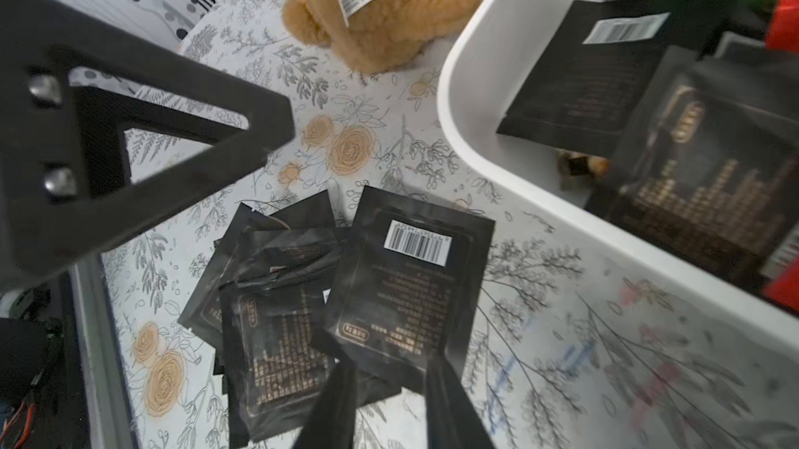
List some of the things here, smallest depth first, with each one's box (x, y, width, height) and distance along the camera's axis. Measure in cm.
black packet: [725, 4, 46, 37]; 14.8 cm
black packet: [221, 263, 179, 179]; 18.9 cm
black packet: [312, 186, 183, 207]; 19.2 cm
black packet: [220, 227, 128, 62]; 21.8 cm
black packet: [178, 191, 157, 158]; 22.2 cm

